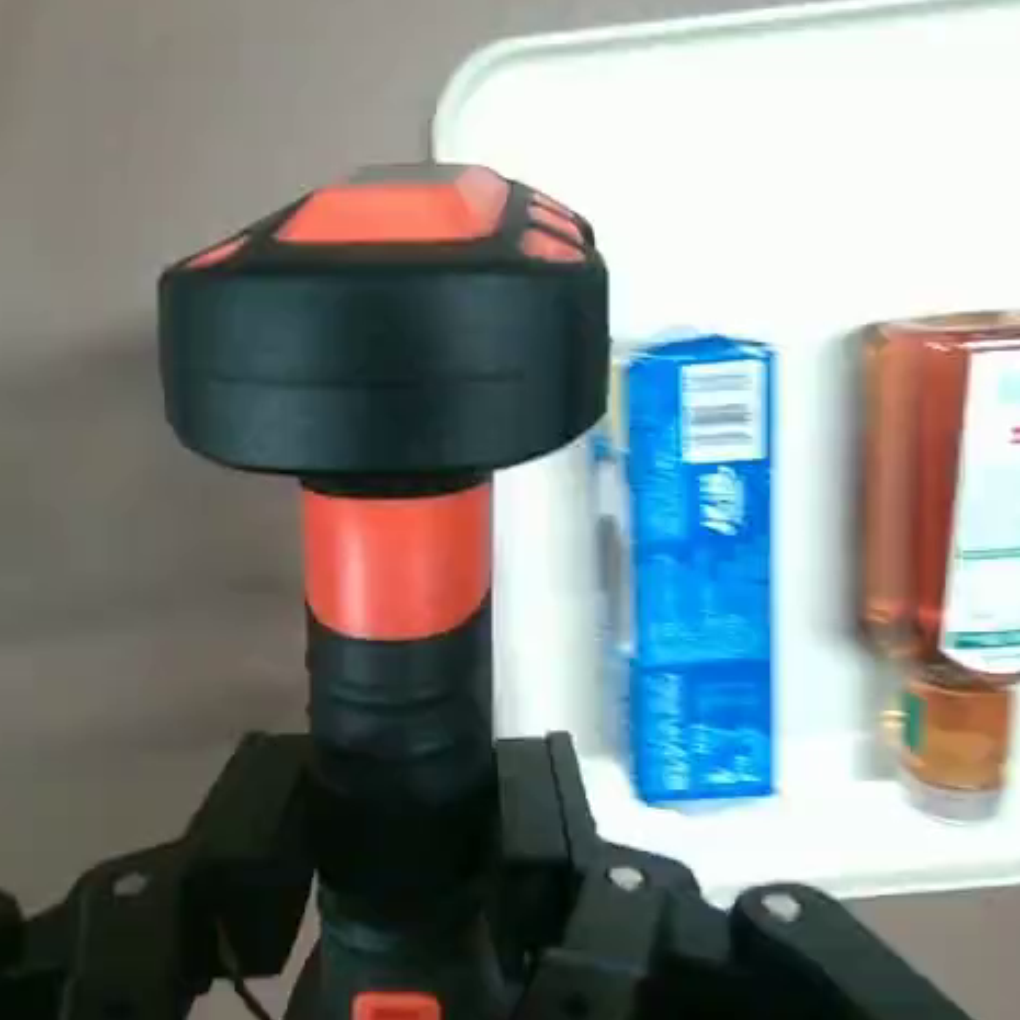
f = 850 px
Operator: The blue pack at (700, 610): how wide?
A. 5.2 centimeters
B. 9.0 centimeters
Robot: A.
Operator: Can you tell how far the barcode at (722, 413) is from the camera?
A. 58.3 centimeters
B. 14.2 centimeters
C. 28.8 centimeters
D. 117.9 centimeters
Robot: C.
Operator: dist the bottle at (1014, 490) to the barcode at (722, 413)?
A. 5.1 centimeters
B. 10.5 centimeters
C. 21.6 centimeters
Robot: B.
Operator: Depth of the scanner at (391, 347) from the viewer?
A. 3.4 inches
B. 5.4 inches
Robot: A.
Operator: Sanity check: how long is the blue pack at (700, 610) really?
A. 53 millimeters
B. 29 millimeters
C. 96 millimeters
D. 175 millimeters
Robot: D.
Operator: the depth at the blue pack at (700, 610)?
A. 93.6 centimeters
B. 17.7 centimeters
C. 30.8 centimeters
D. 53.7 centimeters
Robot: C.
